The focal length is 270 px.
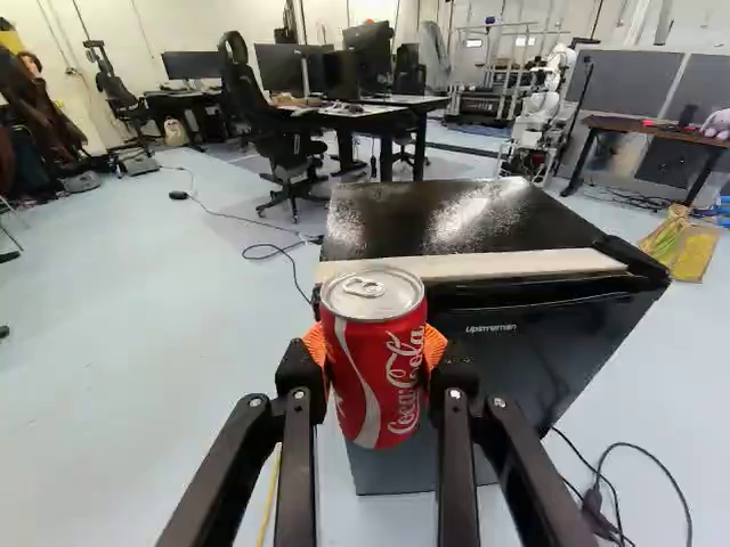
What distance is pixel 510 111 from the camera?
190.82 inches

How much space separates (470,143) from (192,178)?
3980mm

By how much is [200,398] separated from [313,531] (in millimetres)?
1262

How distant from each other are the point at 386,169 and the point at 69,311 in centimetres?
225.2

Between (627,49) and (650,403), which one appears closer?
(650,403)

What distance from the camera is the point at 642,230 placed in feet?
6.955

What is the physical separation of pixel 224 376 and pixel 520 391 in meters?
1.133

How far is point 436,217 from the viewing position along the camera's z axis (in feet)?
1.680

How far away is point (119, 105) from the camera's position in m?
4.251

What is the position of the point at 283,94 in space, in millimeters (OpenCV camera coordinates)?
(-845, -1763, 2478)

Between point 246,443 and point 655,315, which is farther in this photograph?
point 655,315

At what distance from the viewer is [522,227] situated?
468 mm

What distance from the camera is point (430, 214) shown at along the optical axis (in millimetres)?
521

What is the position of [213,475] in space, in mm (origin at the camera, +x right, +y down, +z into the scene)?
(-56, 66, 93)

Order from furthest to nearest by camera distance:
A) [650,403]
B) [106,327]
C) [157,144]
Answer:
[157,144], [106,327], [650,403]

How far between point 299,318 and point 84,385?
0.921 m

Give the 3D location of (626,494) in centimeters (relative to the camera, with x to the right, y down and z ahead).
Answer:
(77.7, 64.4, 80.9)

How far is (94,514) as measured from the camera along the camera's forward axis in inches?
30.50

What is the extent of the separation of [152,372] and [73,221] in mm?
2399

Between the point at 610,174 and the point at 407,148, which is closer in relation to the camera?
the point at 610,174

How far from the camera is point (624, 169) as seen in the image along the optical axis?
2.676m

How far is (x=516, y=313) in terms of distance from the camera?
367 millimetres

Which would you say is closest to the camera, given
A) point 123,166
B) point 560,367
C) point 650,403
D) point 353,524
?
point 560,367
